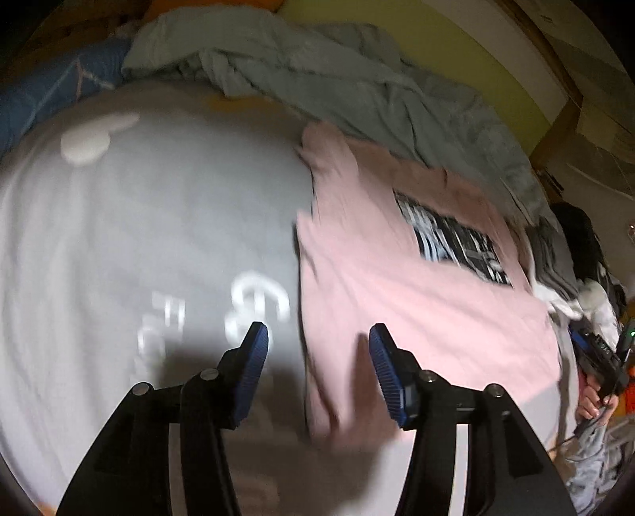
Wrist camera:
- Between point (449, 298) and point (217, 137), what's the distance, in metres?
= 0.309
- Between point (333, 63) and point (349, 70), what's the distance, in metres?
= 0.038
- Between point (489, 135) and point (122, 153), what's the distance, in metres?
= 0.931
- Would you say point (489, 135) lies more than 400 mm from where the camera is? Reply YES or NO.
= YES
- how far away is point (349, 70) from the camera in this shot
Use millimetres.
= 410
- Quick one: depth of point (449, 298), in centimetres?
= 22.3
